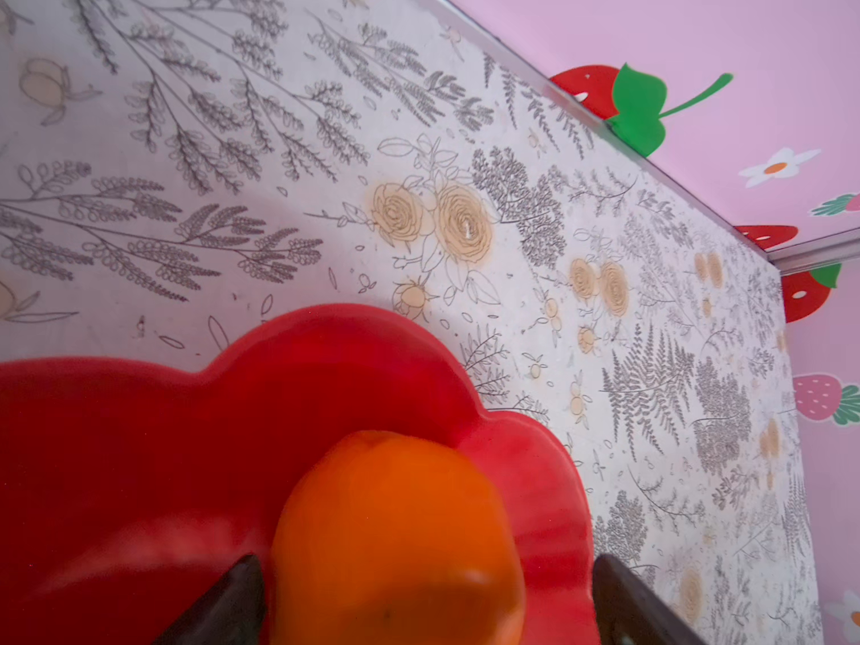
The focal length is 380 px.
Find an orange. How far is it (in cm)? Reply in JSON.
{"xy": [395, 559], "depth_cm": 8.7}
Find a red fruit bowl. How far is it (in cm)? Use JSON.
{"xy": [53, 583], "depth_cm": 8.8}
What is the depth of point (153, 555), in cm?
9.9
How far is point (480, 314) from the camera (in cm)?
20.5
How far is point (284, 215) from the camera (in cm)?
15.0
